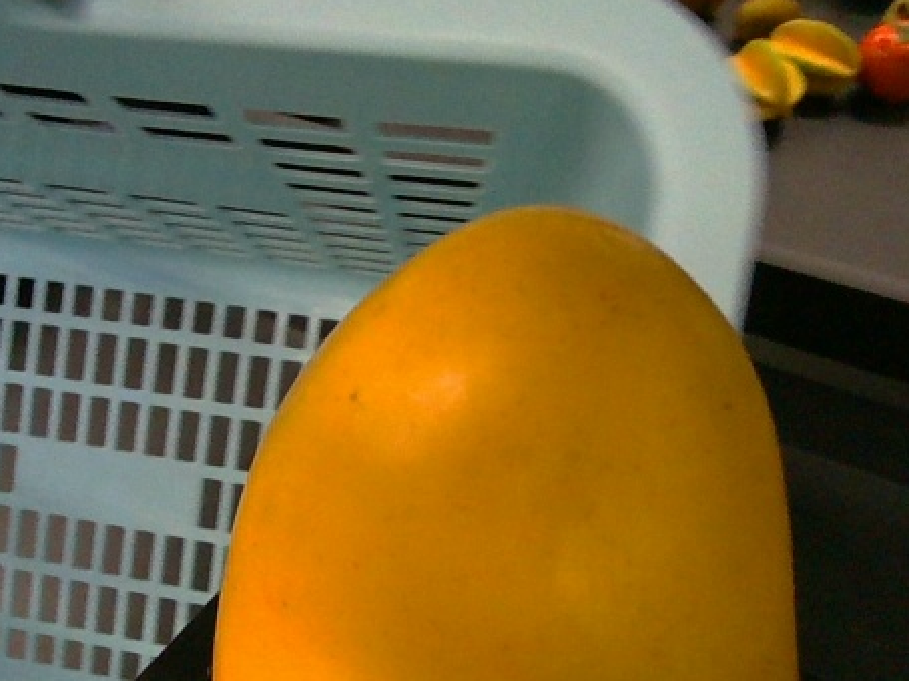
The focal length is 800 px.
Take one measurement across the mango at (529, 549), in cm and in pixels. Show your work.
Real span ~ 4.9 cm
Endpoints: (231, 549), (791, 549)
Span in the image = 791 - 231 = 560 px
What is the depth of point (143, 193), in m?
0.250
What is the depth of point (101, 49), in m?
0.156
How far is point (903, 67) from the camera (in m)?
0.804
